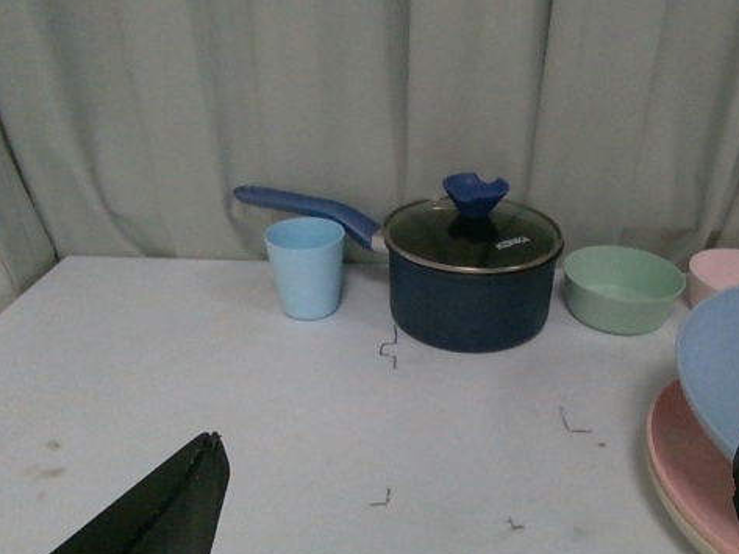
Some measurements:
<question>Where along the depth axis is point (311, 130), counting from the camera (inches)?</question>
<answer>Point (311, 130) sits about 24.8 inches away.</answer>
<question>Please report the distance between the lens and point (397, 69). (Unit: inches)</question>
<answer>23.5 inches.</answer>
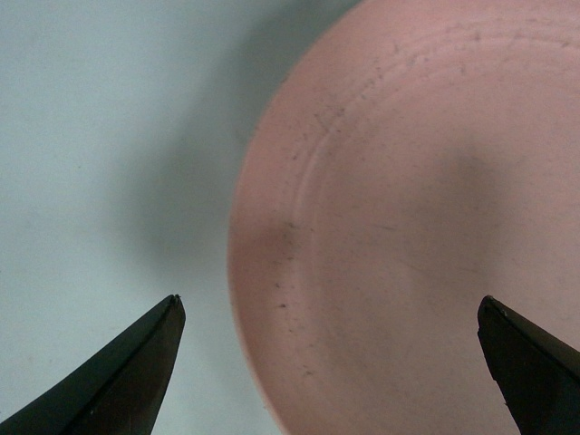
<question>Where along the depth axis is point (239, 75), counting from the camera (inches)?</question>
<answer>Point (239, 75) sits about 6.7 inches away.</answer>
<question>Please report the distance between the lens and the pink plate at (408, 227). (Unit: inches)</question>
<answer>6.3 inches.</answer>
